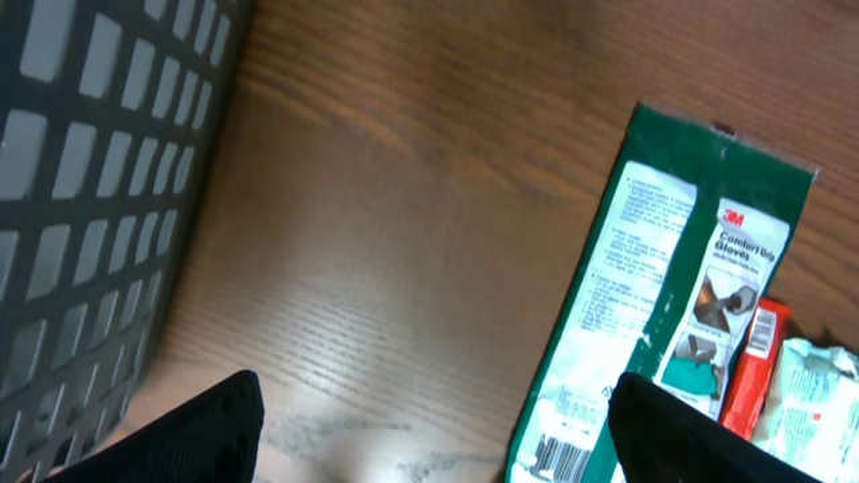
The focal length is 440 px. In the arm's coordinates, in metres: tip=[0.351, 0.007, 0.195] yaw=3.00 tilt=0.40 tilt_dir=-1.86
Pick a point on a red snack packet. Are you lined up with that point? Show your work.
Red snack packet: pixel (749, 384)
Spot straight below the gripper: (412, 271)
Gap right in the image ≈ 0.237 m
Gap up in the image ≈ -0.077 m
Image right, in the arm's axes = (cos(yaw), sin(yaw)) = (cos(3.00), sin(3.00)) = (-0.990, 0.141)
Image up, in the arm's axes = (-sin(yaw), cos(yaw)) = (-0.141, -0.990)
Move = gap right × image right + gap up × image up = 0.237 × (-0.990, 0.141) + (-0.077) × (-0.141, -0.990) = (-0.224, 0.110) m
Goal = tip + move = (0.351, 0.007) + (-0.224, 0.110) = (0.127, 0.117) m
Distance to move = √((-0.224)² + 0.110²) = 0.250 m
Lined up (within 0.02 m)? 0.250 ≥ 0.02, so no
